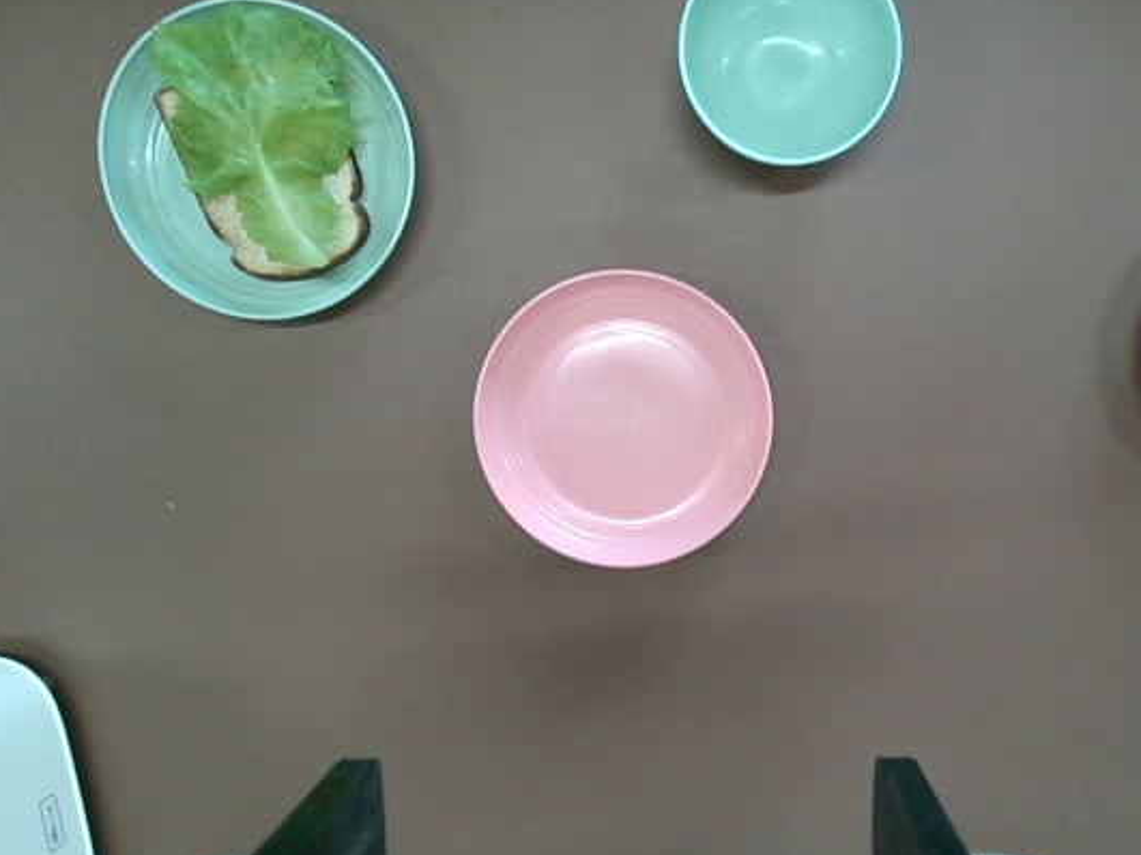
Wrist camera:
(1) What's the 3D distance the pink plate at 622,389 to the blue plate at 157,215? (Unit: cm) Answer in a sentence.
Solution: The real-world distance between the pink plate at 622,389 and the blue plate at 157,215 is approximately 32.4 centimeters.
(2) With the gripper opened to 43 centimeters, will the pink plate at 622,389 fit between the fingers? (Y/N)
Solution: Y
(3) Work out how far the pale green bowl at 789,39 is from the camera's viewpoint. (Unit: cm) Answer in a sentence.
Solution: The depth of the pale green bowl at 789,39 is 53.5 centimeters.
